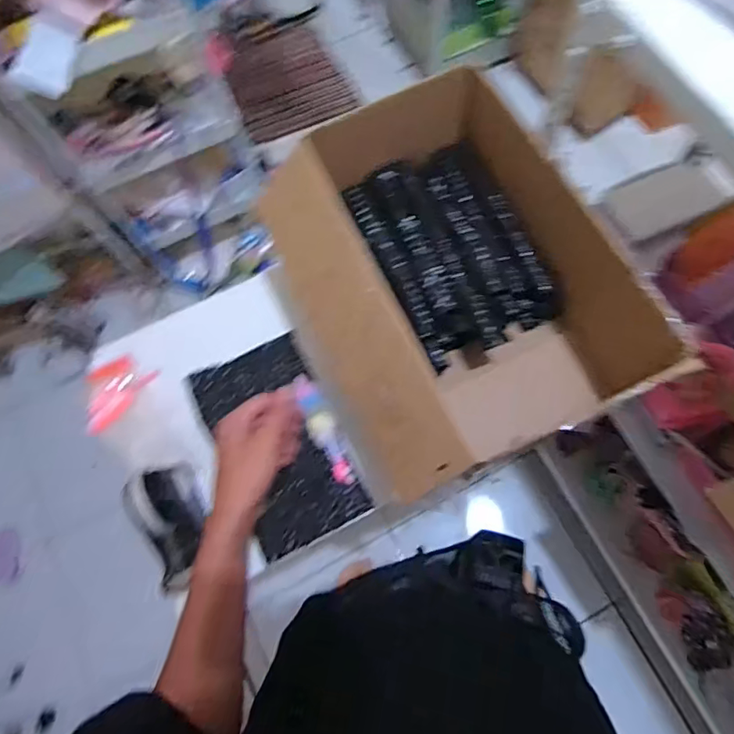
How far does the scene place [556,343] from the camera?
72.1 cm

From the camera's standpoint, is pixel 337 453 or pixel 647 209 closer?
pixel 337 453

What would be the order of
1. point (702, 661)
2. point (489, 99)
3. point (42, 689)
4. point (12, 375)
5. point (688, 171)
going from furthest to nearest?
1. point (12, 375)
2. point (42, 689)
3. point (702, 661)
4. point (688, 171)
5. point (489, 99)

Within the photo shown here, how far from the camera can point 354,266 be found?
23.35 inches

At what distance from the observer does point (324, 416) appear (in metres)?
0.733

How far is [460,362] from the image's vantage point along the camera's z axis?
2.406 ft

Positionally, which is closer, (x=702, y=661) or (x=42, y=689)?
(x=702, y=661)

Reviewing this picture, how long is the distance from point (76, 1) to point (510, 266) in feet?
2.679

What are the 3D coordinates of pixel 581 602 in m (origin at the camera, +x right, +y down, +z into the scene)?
(0.512, 0.557, 1.268)

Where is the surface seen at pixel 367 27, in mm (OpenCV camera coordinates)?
(5, -1174, 1776)

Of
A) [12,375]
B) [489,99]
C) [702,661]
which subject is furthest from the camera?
[12,375]

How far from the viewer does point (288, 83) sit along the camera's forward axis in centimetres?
181.6

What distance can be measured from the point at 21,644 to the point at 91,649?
148 millimetres

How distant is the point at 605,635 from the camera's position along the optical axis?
124.6 cm

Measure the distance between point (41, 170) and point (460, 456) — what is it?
3.156 feet

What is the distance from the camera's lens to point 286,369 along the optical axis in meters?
0.780

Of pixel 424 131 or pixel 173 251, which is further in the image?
pixel 173 251

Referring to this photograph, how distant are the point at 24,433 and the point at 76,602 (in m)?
0.462

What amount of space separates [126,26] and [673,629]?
1545 mm

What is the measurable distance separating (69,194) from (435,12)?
1.067 metres

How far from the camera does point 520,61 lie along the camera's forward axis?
1604 mm

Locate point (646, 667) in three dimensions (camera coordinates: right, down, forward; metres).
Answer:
(0.626, 0.667, 1.189)

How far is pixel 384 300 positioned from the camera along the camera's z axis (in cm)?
56.3
